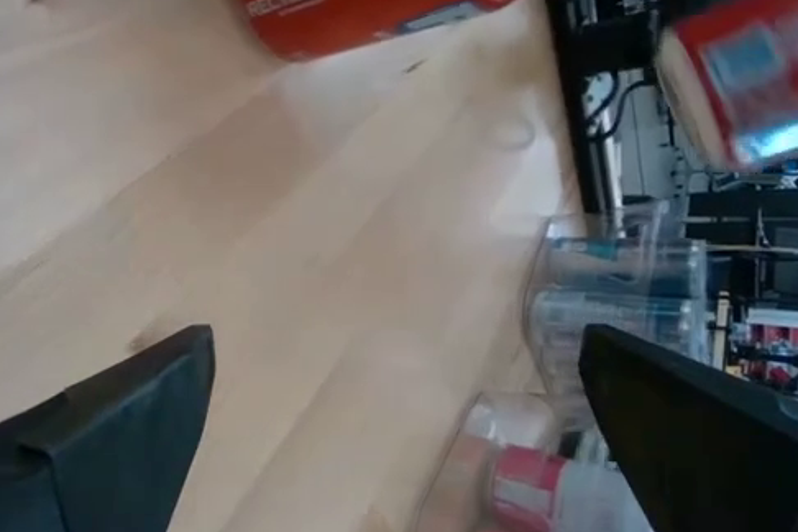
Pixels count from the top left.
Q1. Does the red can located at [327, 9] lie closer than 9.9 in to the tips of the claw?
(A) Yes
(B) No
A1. A

